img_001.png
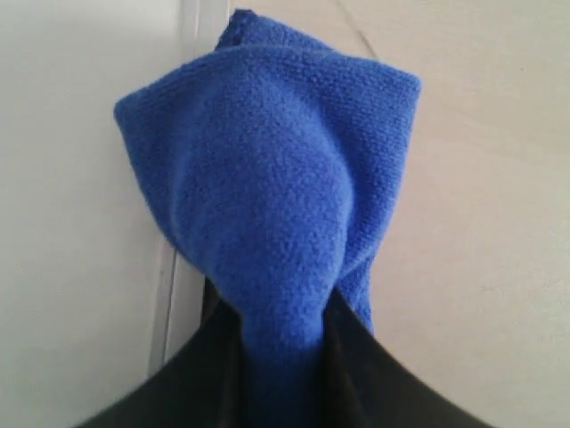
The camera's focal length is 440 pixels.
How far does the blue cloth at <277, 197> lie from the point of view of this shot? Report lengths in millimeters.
101

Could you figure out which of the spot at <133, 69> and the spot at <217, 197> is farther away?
spot at <133, 69>

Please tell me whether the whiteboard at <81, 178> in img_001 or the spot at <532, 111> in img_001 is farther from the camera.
spot at <532, 111> in img_001

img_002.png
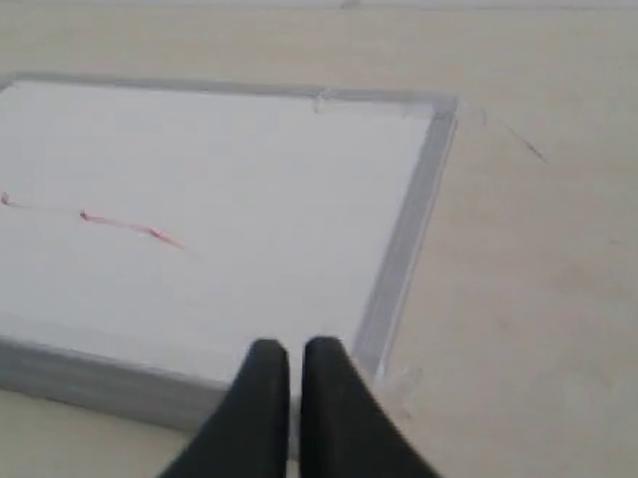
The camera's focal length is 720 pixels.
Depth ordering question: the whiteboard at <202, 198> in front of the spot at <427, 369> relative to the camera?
no

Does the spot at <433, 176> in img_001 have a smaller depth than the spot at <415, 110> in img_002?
yes

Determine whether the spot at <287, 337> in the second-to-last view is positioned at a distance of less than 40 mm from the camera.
no

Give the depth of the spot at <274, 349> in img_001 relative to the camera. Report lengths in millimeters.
88

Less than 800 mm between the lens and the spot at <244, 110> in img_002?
yes

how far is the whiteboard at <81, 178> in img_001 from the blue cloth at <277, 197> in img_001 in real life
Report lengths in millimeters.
73

